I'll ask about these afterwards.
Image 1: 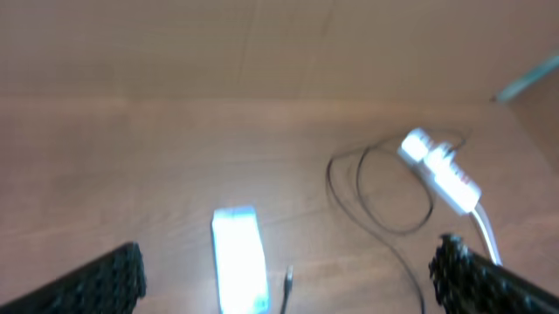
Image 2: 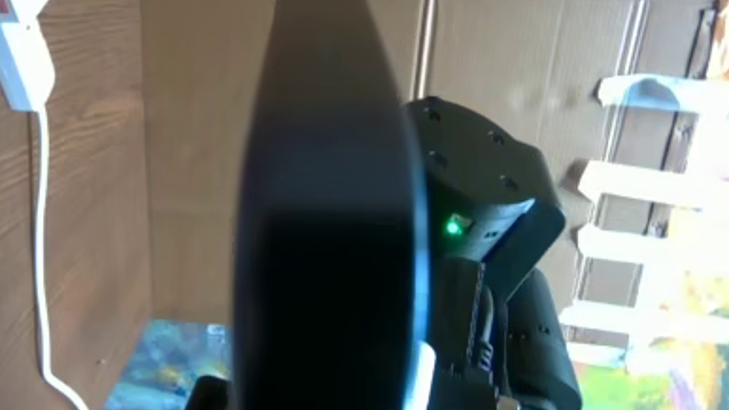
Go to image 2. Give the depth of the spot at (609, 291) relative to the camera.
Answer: 1093 mm.
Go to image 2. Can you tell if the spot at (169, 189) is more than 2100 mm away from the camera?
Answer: No.
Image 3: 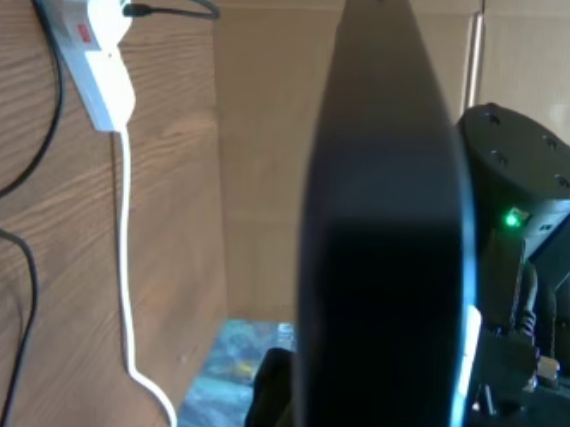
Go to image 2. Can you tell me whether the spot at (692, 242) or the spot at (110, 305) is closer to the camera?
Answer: The spot at (110, 305).
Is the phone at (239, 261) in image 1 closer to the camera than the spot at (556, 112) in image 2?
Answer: Yes.
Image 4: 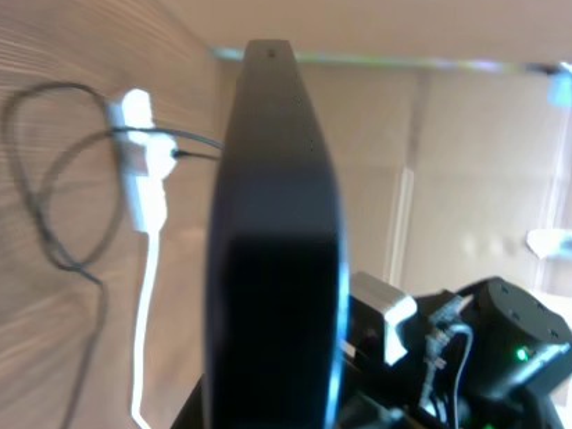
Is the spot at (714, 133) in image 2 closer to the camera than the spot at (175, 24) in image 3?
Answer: No.
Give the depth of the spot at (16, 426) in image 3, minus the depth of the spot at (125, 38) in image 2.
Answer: -346 mm.
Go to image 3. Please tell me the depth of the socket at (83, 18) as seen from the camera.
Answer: 465 mm.
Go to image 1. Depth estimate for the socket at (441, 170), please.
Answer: 611 mm.
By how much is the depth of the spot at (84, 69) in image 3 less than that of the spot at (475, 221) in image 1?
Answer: 106 mm.
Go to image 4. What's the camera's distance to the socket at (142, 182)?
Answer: 592 mm.
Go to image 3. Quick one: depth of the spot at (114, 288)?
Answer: 640 mm.
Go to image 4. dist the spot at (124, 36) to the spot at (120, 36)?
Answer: 13 mm.
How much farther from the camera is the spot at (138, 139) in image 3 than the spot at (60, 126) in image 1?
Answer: 187 mm.
